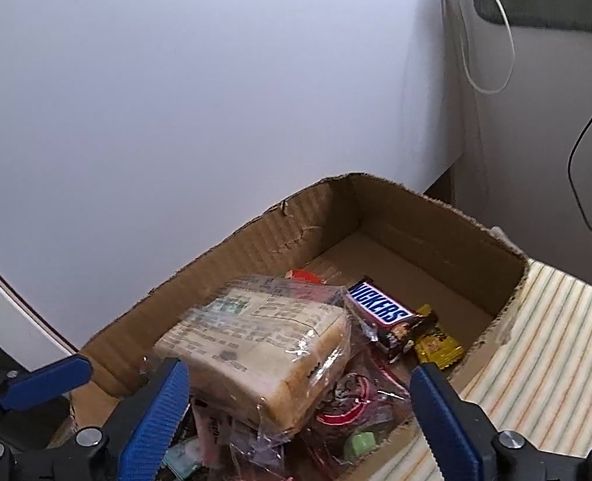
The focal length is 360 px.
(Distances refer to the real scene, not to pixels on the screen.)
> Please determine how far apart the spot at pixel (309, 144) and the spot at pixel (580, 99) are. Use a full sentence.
In the real scene, the spot at pixel (309, 144) and the spot at pixel (580, 99) are separated by 365 mm, point to point.
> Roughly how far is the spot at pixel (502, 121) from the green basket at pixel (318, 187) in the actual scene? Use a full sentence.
This image doesn't seem to have a green basket in it.
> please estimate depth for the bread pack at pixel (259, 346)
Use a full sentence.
Relative to the camera, the bread pack at pixel (259, 346) sits at a depth of 171 mm.
